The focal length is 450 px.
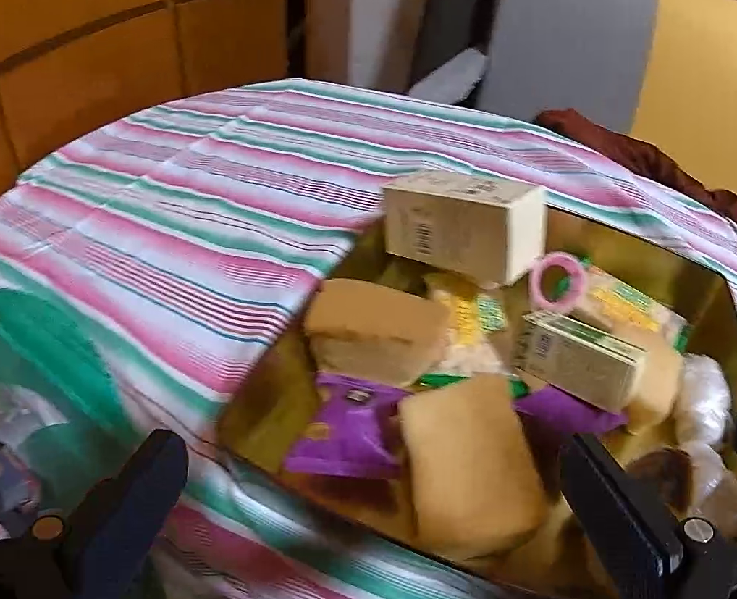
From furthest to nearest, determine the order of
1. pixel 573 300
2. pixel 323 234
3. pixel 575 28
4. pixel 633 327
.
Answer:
pixel 575 28
pixel 323 234
pixel 573 300
pixel 633 327

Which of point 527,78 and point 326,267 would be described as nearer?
point 326,267

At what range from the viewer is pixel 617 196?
42.1 centimetres

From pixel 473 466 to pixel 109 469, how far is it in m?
0.202

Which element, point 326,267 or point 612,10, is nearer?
point 326,267

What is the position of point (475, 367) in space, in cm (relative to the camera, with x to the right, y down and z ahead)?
(6.1, 3.9, 24.9)

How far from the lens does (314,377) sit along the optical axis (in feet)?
0.825

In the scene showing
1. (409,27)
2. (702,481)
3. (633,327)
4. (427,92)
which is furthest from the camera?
(409,27)

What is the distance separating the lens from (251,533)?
0.635ft

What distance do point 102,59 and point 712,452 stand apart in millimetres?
866

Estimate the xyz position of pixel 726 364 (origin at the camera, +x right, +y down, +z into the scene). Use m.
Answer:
(0.252, 0.046, 0.236)

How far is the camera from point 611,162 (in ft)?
1.547

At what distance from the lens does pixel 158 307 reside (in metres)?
0.300

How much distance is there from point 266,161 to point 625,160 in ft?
1.666

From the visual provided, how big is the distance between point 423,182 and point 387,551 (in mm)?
222

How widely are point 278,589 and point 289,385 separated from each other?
0.361ft

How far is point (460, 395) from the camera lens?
190mm

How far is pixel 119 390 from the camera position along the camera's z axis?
25.1cm

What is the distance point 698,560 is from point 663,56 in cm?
109.6

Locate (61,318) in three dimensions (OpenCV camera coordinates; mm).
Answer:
(-241, 14, 290)

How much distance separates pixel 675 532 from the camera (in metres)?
0.062

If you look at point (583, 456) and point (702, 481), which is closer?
point (583, 456)

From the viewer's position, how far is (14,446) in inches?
8.44
